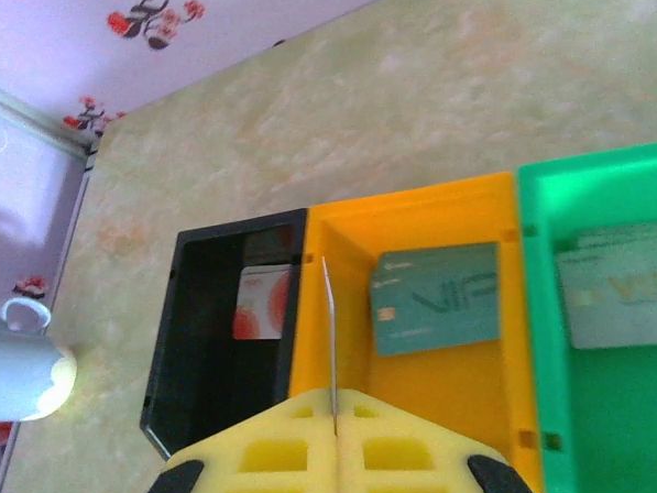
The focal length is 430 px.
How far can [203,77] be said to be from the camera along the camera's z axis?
0.537m

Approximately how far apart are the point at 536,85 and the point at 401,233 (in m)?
0.152

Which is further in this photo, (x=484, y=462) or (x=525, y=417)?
(x=525, y=417)

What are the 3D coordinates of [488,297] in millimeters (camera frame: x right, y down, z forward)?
(97, 31, 260)

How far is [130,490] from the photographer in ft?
1.228

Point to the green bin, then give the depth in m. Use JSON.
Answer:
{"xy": [589, 161], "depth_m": 0.194}

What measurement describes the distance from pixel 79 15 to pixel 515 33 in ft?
1.462

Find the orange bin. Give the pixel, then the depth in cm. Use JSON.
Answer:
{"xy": [413, 205], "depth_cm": 23.6}

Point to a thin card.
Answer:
(332, 348)

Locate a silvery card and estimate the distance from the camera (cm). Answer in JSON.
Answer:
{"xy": [622, 298], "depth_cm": 22.2}

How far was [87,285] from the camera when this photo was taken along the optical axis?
1.696ft

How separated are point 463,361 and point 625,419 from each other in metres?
0.084

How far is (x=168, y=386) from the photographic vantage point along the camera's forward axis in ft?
0.961

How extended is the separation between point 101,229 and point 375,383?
426 mm

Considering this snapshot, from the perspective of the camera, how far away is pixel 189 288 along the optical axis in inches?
12.64

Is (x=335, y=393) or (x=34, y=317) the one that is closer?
(x=335, y=393)

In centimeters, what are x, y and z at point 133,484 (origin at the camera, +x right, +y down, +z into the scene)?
(-17.2, 21.0, 37.5)

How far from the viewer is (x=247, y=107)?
469 mm

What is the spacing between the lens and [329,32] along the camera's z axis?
17.32 inches

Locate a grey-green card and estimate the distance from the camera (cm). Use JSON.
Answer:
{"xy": [435, 298], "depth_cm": 27.7}

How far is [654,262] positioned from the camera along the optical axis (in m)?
0.220

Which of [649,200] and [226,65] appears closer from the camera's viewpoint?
[649,200]
